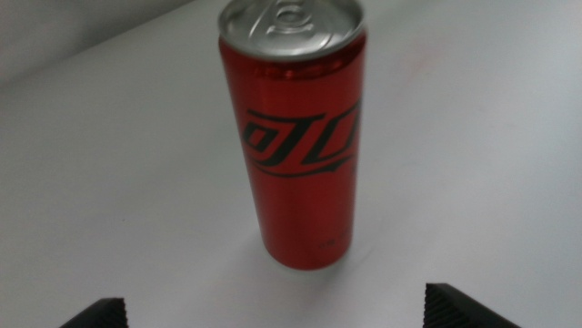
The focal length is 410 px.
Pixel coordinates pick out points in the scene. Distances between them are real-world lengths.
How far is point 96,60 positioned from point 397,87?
0.247 meters

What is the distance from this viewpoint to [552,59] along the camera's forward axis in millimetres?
312

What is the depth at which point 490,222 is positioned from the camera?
224 mm

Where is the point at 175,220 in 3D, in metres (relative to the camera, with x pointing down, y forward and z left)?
(0.032, 0.242, 0.070)

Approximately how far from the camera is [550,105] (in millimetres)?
279

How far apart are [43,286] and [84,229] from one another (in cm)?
3.6

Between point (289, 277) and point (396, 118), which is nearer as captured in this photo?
point (289, 277)

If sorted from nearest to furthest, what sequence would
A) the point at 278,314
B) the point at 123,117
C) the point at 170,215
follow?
1. the point at 278,314
2. the point at 170,215
3. the point at 123,117

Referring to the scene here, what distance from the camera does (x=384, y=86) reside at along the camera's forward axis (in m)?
0.305

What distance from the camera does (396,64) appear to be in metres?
0.322

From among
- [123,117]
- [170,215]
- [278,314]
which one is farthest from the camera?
[123,117]

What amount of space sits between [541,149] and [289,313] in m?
0.181

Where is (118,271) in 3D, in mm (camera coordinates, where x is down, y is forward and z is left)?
(57, 225, 96)

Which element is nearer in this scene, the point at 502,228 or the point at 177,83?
the point at 502,228

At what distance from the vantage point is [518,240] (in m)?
0.216

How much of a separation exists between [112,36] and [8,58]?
0.289 ft

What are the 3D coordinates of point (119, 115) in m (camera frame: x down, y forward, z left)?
(-0.037, 0.303, 0.129)

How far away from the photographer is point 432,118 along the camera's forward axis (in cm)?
27.7

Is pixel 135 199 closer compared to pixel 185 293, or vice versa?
pixel 185 293

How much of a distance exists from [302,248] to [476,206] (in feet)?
0.335

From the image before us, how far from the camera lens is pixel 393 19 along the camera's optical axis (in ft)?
1.193

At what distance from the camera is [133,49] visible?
35.3 cm

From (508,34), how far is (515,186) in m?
0.164
